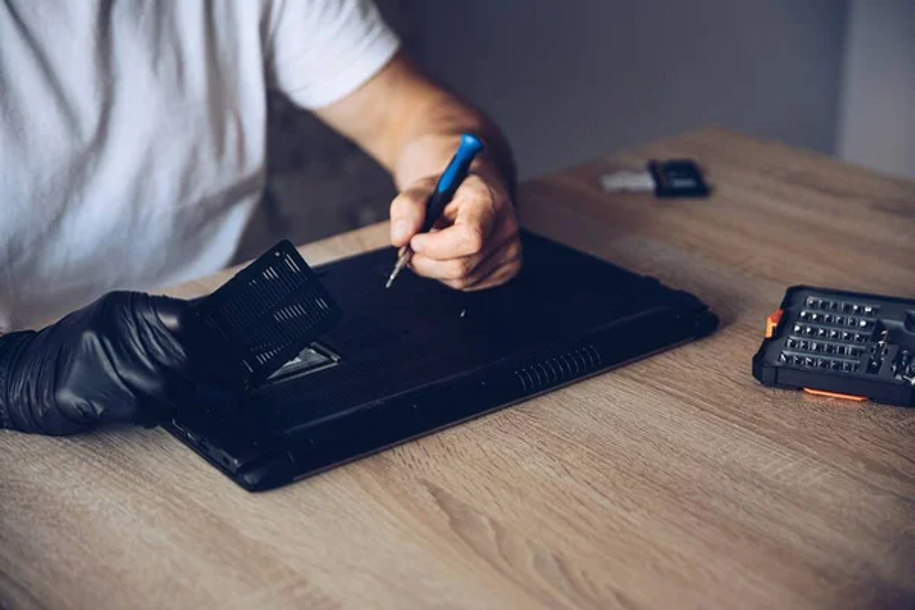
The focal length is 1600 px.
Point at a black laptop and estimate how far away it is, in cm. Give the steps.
Location: (436, 357)
Opposite edges: (176, 435), (693, 298)
Size in pixels = sqrt((693 - 176)^2 + (435 - 298)^2) = 535 px
Actual size ≈ 36.0 cm
Distance = focal length * actual size / size in pixels = 1600 * 36.0 / 535 = 107.7 cm
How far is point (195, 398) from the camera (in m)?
1.020
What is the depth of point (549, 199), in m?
1.403
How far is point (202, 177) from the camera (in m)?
1.461
